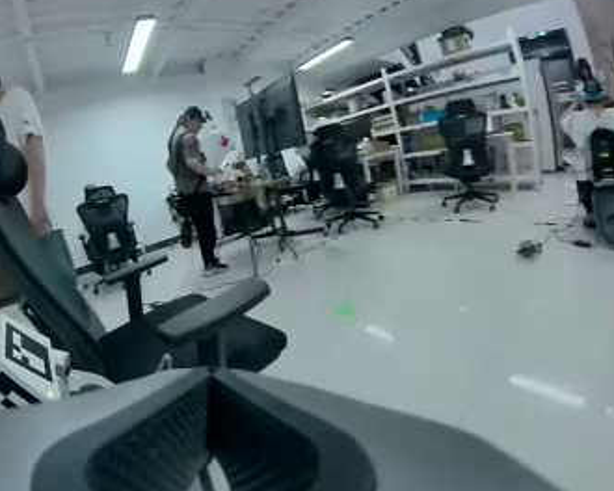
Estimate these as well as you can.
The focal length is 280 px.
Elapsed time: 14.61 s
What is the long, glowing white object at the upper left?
A ceiling light
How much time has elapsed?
14.61 s
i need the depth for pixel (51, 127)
About 2.46 metres.
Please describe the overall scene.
This is a bright indoor workspace with white walls, a shiny pale floor and several black office chairs. A person in a cap stands at a table near a large dark screen, and white shelves full of items line the back. Other people are partly visible at the left and right edges.
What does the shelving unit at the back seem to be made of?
It seems to be made of white-painted metal.
